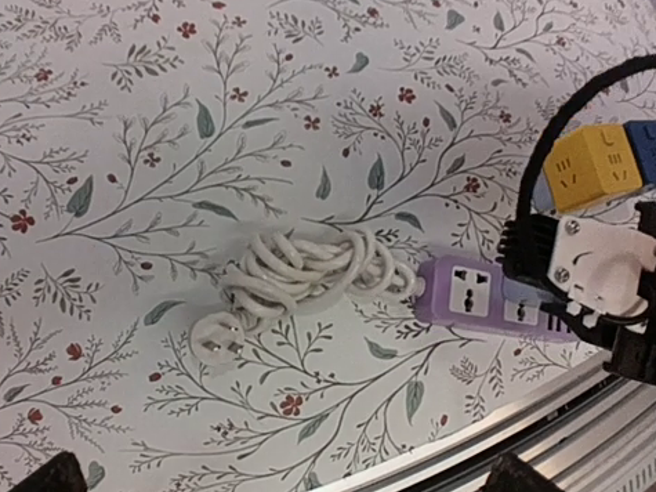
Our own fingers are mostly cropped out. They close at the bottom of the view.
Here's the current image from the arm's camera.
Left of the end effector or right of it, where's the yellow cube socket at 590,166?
Right
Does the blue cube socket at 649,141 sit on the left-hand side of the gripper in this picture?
No
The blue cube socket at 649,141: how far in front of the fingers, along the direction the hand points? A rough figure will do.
0.27m
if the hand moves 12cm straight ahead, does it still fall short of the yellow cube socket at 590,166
Yes
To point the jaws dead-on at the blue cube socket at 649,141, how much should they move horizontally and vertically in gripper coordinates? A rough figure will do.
0.32m to the right / 0.03m up
